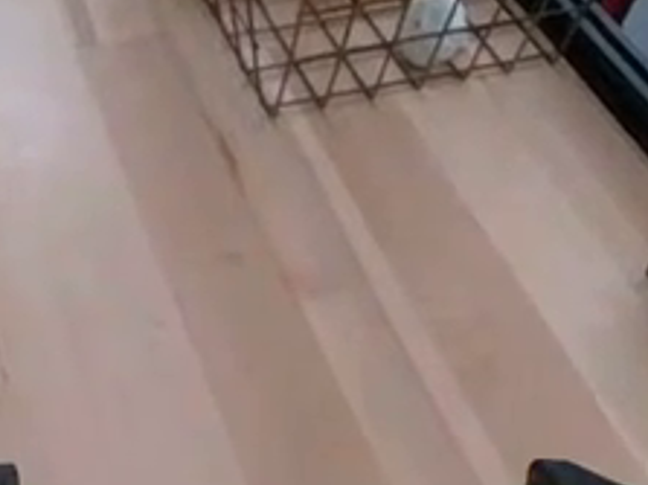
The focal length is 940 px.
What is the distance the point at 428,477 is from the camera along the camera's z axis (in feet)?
1.125

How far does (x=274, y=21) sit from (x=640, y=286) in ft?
0.735

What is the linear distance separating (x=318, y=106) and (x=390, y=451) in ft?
0.621

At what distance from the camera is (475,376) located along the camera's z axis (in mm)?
376

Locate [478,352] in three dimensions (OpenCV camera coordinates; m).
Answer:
(0.059, 0.044, 0.384)

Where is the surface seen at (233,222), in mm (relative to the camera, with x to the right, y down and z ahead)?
(-40, -8, 413)

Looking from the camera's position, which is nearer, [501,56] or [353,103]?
[353,103]

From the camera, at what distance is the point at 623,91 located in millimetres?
488

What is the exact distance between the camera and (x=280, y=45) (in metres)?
0.496

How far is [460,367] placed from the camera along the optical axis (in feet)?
1.239

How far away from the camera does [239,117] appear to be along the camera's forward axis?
45.8 cm

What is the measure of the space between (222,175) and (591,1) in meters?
0.221

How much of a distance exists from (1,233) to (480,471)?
0.216 meters

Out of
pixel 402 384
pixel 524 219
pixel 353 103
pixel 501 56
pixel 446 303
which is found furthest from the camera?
pixel 501 56

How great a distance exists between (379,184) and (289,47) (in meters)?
0.096

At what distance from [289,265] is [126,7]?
7.52 inches

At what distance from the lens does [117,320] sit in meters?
0.368

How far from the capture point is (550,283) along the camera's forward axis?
415 millimetres

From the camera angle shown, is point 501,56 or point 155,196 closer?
point 155,196

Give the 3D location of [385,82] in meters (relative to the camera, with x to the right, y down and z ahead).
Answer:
(0.028, -0.077, 0.487)

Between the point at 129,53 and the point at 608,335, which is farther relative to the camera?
the point at 129,53

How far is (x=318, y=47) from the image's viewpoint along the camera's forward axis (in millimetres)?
500

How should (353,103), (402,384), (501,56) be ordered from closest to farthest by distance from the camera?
1. (402,384)
2. (353,103)
3. (501,56)
